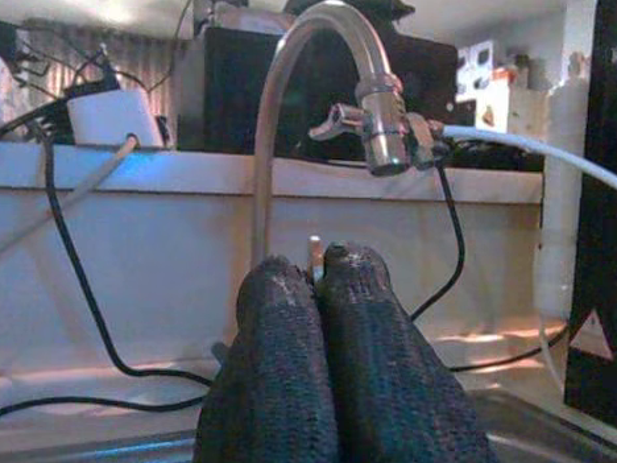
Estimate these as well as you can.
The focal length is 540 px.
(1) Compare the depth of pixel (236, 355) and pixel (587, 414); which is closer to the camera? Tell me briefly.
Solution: I'd say pixel (236, 355).
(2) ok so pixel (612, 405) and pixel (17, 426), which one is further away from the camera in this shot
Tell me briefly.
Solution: Pixel (612, 405) is the more distant one.
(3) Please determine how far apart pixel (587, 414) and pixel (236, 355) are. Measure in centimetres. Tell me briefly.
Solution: About 56.7 centimeters, straight-line.
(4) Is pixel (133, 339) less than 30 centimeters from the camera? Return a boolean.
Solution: false
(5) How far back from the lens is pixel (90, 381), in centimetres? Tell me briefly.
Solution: Estimated at 45.3 centimeters.
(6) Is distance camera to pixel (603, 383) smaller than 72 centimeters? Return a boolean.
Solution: true
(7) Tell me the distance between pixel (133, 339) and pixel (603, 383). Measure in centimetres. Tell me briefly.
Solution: That's roughly 44.2 centimeters.
